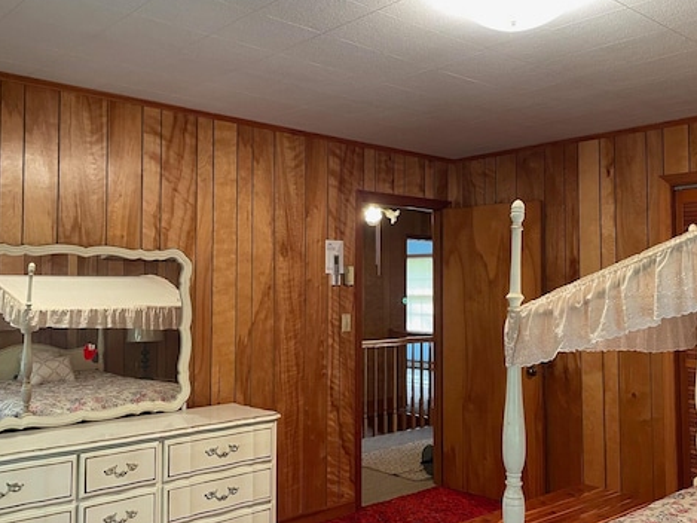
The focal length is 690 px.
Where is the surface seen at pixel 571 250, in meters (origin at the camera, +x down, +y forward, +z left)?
(-0.07, 4.54, -1.48)

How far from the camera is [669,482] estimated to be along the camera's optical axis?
3976mm

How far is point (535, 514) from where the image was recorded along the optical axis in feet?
10.4

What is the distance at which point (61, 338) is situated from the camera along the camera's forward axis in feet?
11.2

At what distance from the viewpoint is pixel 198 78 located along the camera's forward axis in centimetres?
330

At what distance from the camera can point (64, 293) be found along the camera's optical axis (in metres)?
3.46

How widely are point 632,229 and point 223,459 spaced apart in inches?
108

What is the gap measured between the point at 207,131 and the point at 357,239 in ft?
4.17

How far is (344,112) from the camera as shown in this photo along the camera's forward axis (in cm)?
387

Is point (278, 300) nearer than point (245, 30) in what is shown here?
No

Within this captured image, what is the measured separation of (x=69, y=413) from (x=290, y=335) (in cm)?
138

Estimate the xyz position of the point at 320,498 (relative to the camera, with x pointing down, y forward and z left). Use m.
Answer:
(1.50, 4.41, 0.18)

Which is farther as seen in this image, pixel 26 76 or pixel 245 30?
pixel 26 76

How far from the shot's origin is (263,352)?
4.18 meters

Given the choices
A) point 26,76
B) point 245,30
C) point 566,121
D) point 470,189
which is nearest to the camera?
point 245,30

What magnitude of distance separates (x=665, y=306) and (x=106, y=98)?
2.86 meters

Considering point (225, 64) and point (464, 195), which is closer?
point (225, 64)

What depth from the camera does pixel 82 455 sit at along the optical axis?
301cm

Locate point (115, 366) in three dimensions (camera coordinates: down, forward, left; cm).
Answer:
(53, 359, 118)

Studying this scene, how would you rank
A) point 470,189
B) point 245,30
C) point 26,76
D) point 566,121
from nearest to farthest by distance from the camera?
point 245,30 < point 26,76 < point 566,121 < point 470,189

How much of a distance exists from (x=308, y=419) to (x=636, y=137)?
8.83 feet

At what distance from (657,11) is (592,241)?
2194 mm

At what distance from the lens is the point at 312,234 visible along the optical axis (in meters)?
4.45
